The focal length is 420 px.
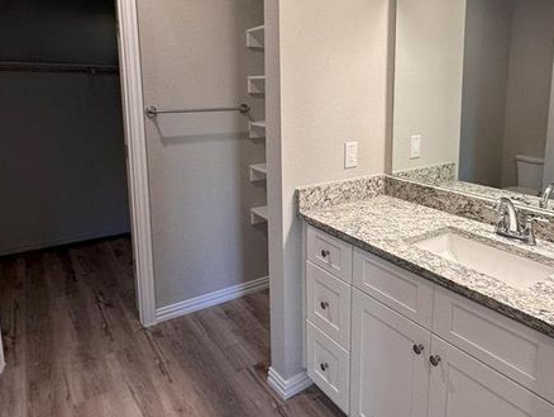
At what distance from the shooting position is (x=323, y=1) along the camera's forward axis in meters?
1.63

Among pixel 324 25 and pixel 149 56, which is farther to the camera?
pixel 149 56

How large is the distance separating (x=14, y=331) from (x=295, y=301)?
174cm

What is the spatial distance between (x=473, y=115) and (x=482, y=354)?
1004 mm

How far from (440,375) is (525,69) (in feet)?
3.67

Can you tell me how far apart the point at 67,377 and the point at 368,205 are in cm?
169

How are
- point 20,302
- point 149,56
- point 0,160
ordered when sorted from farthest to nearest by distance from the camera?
point 0,160
point 20,302
point 149,56

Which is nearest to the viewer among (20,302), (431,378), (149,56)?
(431,378)

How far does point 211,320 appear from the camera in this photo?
2.69 meters

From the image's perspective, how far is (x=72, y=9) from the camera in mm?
3438

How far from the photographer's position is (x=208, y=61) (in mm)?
2424

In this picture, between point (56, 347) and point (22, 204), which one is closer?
point (56, 347)

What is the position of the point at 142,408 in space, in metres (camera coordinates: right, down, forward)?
(-0.58, 0.86, 2.02)

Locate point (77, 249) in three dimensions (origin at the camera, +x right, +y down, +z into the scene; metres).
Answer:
(-1.71, 0.32, 3.83)

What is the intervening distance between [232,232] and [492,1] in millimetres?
1989

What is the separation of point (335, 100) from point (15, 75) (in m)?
2.90

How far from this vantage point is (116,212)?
4.04m

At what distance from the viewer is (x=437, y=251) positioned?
5.19ft

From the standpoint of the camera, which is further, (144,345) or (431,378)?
(144,345)

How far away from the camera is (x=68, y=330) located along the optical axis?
8.59 feet

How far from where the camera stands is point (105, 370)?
227cm

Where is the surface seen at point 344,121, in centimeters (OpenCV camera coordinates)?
(31, -40, 184)

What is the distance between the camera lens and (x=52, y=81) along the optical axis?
3.52m
